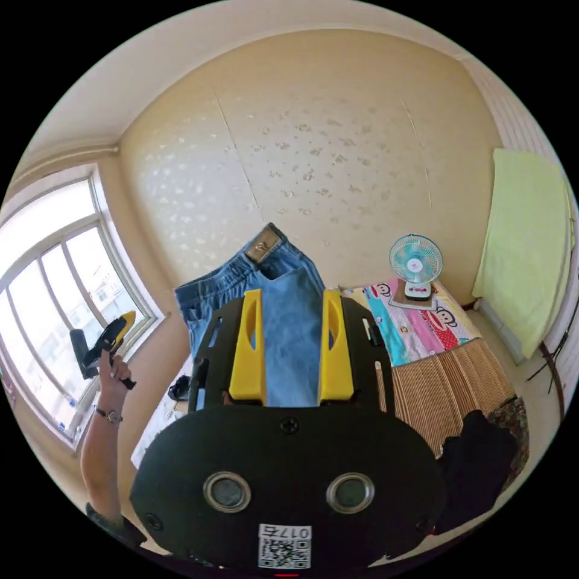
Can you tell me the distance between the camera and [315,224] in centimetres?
124.9

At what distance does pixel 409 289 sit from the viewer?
1146mm

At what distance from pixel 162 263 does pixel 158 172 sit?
103.0cm

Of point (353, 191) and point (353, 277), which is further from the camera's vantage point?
point (353, 277)

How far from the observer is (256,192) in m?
1.171

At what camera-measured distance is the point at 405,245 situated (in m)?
0.967

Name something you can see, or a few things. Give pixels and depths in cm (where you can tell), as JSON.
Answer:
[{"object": "small fan", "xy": [415, 265], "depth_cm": 98.2}, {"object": "jeans", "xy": [292, 338]}, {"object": "window", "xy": [54, 289]}, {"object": "green towel", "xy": [528, 241]}, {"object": "brown woven mat", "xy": [446, 380]}]

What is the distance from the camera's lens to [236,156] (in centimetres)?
101.4

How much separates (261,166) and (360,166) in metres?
0.734

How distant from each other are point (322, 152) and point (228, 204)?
0.853 metres

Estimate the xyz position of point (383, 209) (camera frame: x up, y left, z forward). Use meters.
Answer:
(0.659, -0.719, 1.083)

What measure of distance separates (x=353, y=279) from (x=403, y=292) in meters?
0.450

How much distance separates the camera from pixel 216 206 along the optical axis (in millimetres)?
1259

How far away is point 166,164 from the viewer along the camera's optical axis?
103.3 centimetres

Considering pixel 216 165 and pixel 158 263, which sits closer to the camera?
pixel 216 165

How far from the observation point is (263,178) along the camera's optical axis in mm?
1103

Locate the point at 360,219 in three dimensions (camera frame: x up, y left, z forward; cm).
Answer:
(58.5, -54.7, 116.5)
